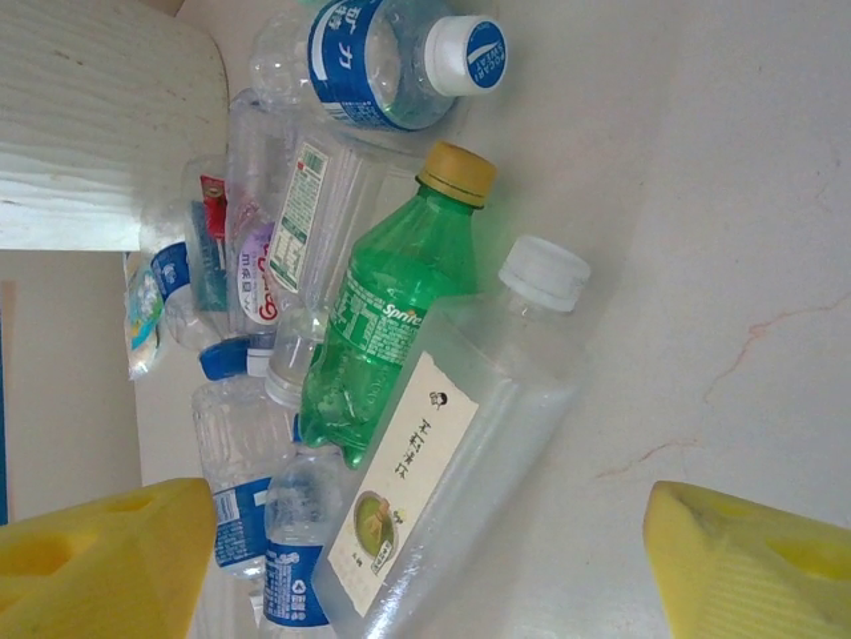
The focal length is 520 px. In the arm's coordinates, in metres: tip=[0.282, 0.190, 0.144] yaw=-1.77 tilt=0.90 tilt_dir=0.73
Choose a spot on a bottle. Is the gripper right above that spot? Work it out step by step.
Bottle: at (486, 389)
Where the gripper would land: (693, 419)
Error right in the picture ≈ -0.049 m
Error up in the picture ≈ 0.011 m
Picture right, in the arm's axes = (cos(yaw), sin(yaw)) = (cos(-1.77), sin(-1.77)) = (-0.198, -0.980)
Picture up, in the arm's axes = (-sin(yaw), cos(yaw)) = (0.980, -0.198)
Move = error right × picture right + error up × picture up = -0.049 × (-0.198, -0.980) + 0.011 × (0.980, -0.198) = (0.020, 0.046) m
New position = tip + move = (0.282, 0.190) + (0.020, 0.046) = (0.302, 0.236) m
Length of the move = √(0.020² + 0.046²) = 0.050 m
Lined up (within 0.02 m)? 0.050 ≥ 0.02, so no
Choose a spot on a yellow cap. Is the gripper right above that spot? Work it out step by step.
Yellow cap: at (454, 172)
Where the gripper would land: (693, 419)
Error right in the picture ≈ -0.076 m
Error up in the picture ≈ 0.096 m
Picture right, in the arm's axes = (cos(yaw), sin(yaw)) = (cos(-1.77), sin(-1.77)) = (-0.198, -0.980)
Picture up, in the arm's axes = (-sin(yaw), cos(yaw)) = (0.980, -0.198)
Move = error right × picture right + error up × picture up = -0.076 × (-0.198, -0.980) + 0.096 × (0.980, -0.198) = (0.109, 0.055) m
New position = tip + move = (0.282, 0.190) + (0.109, 0.055) = (0.391, 0.245) m
Length of the move = √(0.109² + 0.055²) = 0.122 m
Lined up (within 0.02 m)? 0.122 ≥ 0.02, so no
